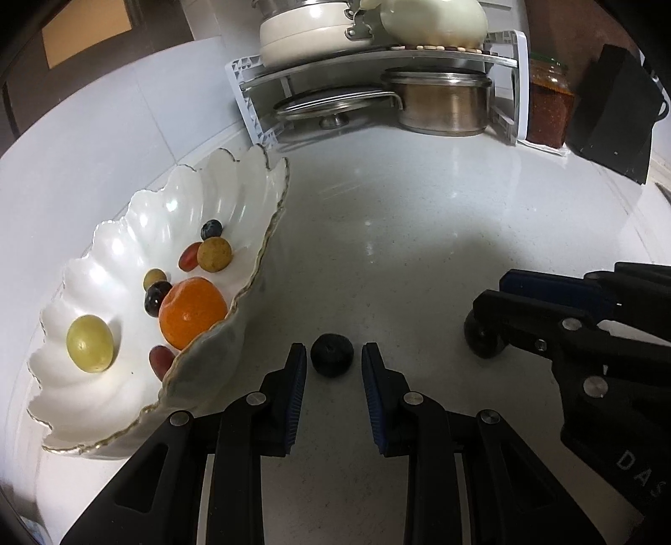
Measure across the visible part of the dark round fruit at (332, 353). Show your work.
Real size ~ 2.3 cm
Opposite edges: (332, 333), (332, 378)
Size in the image = 378 - 333 = 45 px
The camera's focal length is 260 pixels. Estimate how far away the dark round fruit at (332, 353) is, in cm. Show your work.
Distance from the camera = focal length * real size / size in the image = 260 * 2.3 / 45 = 13.3 cm
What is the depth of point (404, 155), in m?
0.269
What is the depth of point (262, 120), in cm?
34.5
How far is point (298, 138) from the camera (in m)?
0.390
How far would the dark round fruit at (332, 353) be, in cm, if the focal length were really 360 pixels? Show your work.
Distance from the camera = focal length * real size / size in the image = 360 * 2.3 / 45 = 18.4 cm
